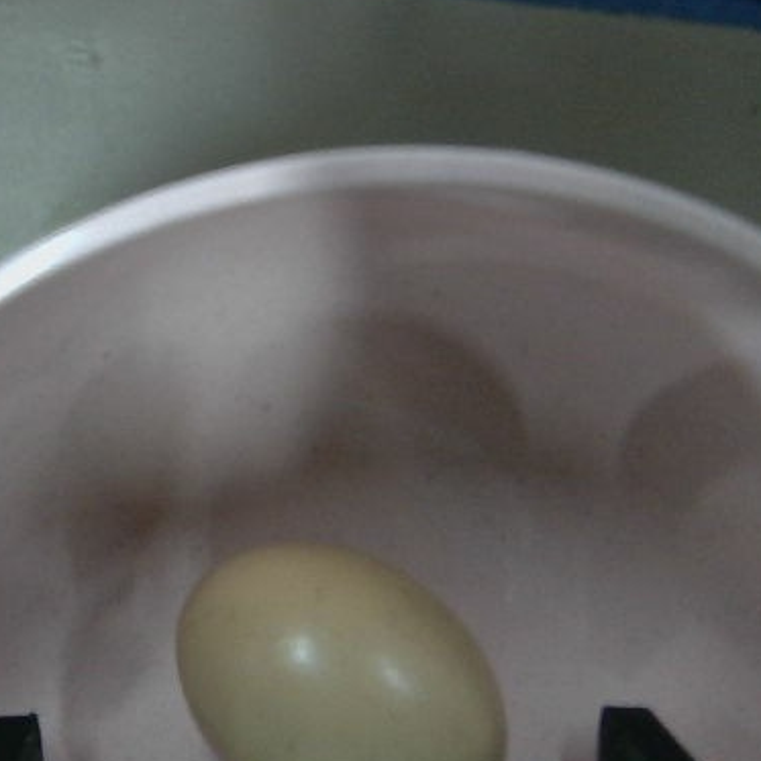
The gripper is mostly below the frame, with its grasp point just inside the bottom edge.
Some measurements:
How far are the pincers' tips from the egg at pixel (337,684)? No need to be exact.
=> 0.02 metres
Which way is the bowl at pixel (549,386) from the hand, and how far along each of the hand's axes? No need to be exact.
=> right: 0.04 metres; up: 0.06 metres; back: 0.00 metres
